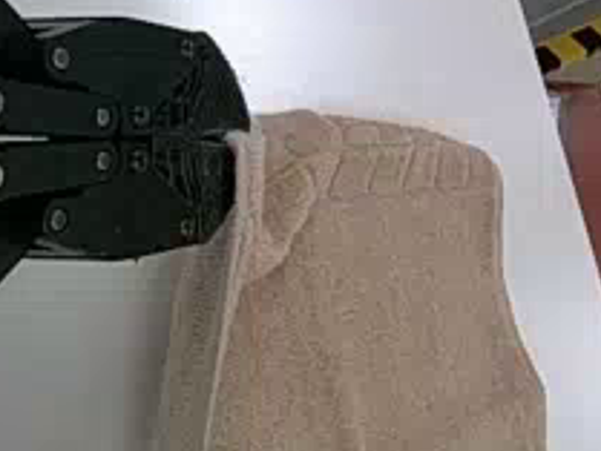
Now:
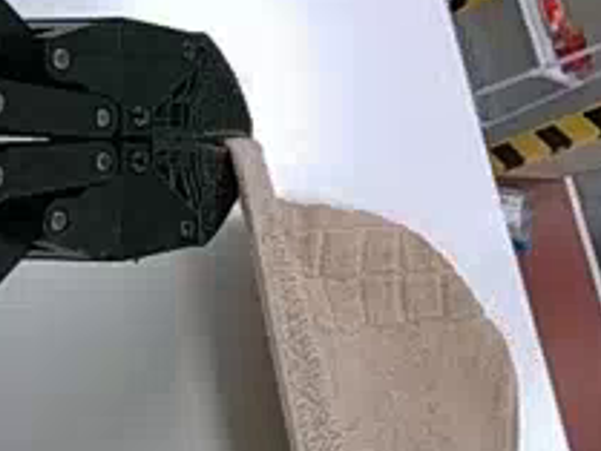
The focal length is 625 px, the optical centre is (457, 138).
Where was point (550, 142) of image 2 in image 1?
[586, 44]
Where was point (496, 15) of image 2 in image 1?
out of view
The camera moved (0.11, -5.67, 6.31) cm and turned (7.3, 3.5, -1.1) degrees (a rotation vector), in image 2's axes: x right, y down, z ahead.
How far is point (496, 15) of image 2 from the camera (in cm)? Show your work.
Same point in image 1: out of view, so can't triangulate
Estimated depth ≈ 230.9 cm
